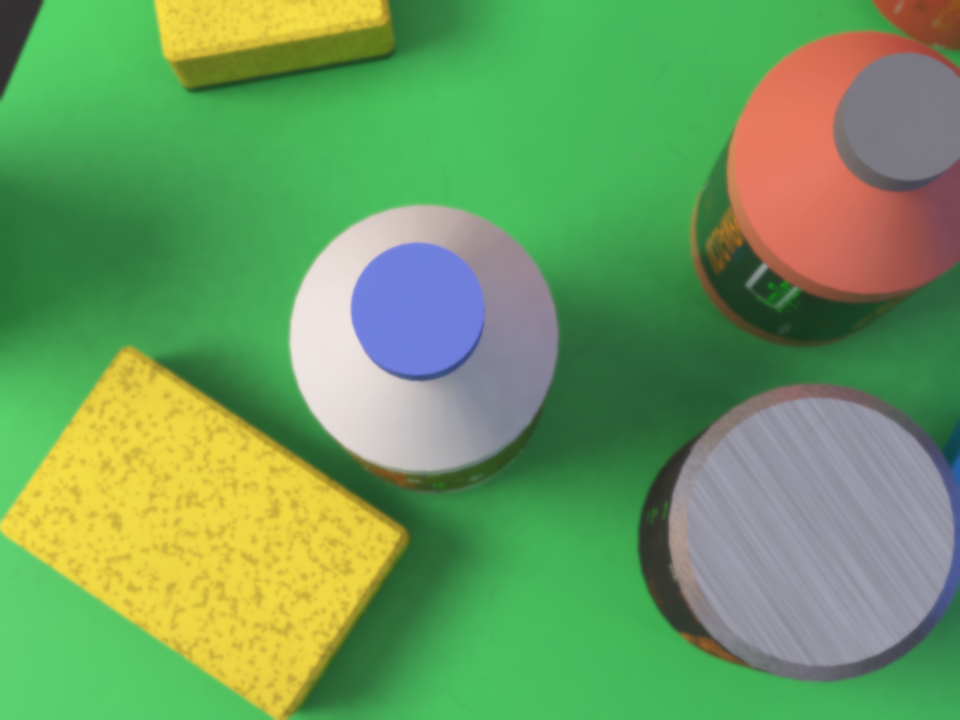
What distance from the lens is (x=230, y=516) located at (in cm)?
56.2

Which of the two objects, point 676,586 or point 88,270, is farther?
point 88,270

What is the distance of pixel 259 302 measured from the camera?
1.982 ft

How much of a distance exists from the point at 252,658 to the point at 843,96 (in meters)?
0.231

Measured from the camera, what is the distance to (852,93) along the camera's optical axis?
45.2cm

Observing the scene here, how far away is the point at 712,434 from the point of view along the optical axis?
1.611ft

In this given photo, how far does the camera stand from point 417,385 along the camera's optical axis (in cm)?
45.9

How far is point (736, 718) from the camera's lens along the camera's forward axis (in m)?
0.589

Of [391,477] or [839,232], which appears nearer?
[839,232]

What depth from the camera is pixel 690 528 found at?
1.594 ft

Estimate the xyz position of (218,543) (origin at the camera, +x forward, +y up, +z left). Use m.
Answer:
(0.562, -0.052, 0.075)

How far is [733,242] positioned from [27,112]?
0.229 metres

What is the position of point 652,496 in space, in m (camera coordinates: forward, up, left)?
(0.562, -0.039, -0.049)

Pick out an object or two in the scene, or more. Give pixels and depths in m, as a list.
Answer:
- bottle (834,190): 0.474 m

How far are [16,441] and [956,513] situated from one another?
0.282m

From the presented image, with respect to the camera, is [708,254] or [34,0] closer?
[708,254]

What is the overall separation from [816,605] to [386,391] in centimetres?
11.9

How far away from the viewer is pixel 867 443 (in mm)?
488
